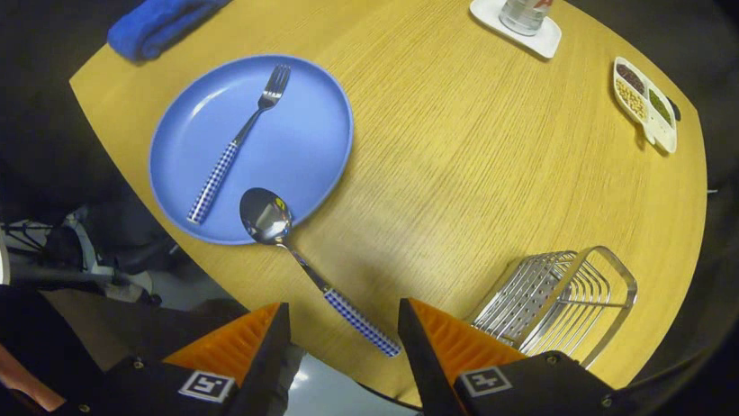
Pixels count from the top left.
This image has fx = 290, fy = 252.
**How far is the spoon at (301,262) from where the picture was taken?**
About 233 millimetres.

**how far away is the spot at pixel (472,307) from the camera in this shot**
About 225 millimetres.

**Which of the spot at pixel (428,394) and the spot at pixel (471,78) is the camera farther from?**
The spot at pixel (471,78).

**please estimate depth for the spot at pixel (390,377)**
About 210 millimetres.

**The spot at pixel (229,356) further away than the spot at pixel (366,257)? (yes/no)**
No.

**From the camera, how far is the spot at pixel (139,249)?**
About 522 millimetres.

